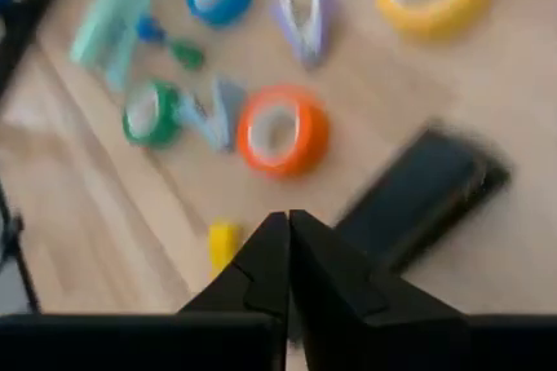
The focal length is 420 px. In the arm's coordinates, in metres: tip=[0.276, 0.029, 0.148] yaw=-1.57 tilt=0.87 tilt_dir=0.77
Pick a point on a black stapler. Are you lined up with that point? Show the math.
Black stapler: pixel (418, 199)
Where the gripper would land if lowered vertically: (421, 237)
Gap right in the image: about 0.001 m
Gap up in the image: about 0.017 m
Image right, in the arm's axes = (cos(yaw), sin(yaw)) = (cos(-1.57), sin(-1.57)) = (0.001, -1.000)
Image up, in the arm's axes = (-sin(yaw), cos(yaw)) = (1.000, 0.001)
Move = gap right * image right + gap up * image up = 0.001 * (0.001, -1.000) + 0.017 * (1.000, 0.001) = (0.017, -0.001) m
Goal = tip + move = (0.276, 0.029) + (0.017, -0.001) = (0.293, 0.028) m
Distance to move = sqrt(0.017^2 + (-0.001)^2) = 0.017 m
Lined up (within 0.02 m)? 0.017 < 0.02, so yes
